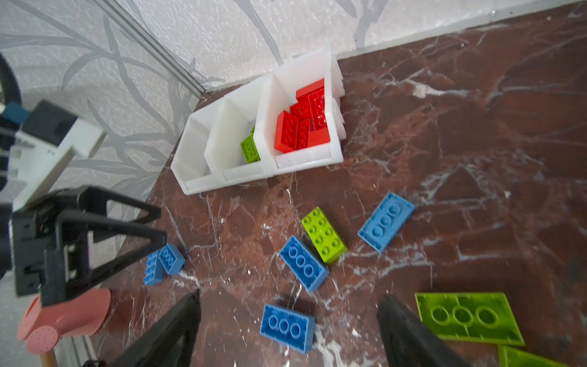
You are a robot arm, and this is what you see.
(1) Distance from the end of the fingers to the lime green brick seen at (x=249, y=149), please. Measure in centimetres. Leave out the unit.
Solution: 37.0
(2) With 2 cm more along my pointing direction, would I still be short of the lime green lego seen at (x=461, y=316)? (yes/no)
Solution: Yes.
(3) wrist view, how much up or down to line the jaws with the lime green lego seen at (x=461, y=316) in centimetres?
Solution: down: 8.7
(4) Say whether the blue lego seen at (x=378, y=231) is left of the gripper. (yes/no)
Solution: No.
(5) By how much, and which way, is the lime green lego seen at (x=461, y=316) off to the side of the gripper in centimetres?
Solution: right: 15.3
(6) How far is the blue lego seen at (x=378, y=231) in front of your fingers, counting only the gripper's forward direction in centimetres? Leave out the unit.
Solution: 13.6
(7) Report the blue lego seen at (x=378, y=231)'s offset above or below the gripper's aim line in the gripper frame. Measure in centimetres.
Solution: down: 7.1
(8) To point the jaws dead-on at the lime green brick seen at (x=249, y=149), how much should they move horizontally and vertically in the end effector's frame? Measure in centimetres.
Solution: left: 7.1, down: 4.7
